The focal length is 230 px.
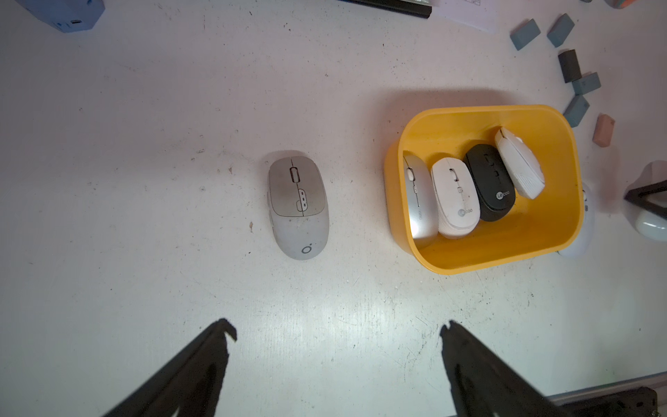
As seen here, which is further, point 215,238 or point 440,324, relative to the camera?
point 440,324

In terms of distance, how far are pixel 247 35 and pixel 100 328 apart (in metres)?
0.33

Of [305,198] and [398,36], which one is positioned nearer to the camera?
[305,198]

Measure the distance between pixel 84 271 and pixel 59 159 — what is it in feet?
0.34

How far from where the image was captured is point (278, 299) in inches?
10.48

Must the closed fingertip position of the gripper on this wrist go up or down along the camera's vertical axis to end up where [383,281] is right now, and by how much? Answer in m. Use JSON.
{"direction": "down", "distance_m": 0.040}

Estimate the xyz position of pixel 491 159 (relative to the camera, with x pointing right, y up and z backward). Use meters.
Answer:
(0.211, 0.057, -0.313)

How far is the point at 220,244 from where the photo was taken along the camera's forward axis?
25.5 cm

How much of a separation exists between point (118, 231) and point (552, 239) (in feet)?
1.67

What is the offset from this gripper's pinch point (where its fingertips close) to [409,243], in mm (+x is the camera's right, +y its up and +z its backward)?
(78, 14, -146)

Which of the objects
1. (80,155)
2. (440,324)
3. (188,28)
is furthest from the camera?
(440,324)

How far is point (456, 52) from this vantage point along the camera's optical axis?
0.33 meters

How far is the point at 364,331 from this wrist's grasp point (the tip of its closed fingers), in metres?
0.22

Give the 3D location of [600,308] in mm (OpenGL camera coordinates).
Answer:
(422, -153, -368)

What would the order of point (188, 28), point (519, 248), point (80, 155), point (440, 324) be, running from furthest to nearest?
point (440, 324) > point (519, 248) > point (188, 28) > point (80, 155)

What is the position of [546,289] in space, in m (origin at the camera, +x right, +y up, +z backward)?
(0.319, -0.119, -0.349)

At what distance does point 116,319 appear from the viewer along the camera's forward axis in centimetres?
23.1

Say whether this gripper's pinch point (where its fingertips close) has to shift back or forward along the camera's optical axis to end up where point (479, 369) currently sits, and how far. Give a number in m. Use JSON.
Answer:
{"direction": "back", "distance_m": 0.024}

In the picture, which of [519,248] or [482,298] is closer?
[519,248]

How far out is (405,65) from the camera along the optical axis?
0.31 m

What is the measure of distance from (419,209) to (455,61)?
0.21 m

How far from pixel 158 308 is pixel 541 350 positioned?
20.02 inches

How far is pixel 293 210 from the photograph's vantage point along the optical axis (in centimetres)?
23.8

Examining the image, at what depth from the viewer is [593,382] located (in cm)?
36.4

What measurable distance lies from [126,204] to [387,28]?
36.3 cm

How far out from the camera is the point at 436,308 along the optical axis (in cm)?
31.0

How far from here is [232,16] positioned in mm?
266
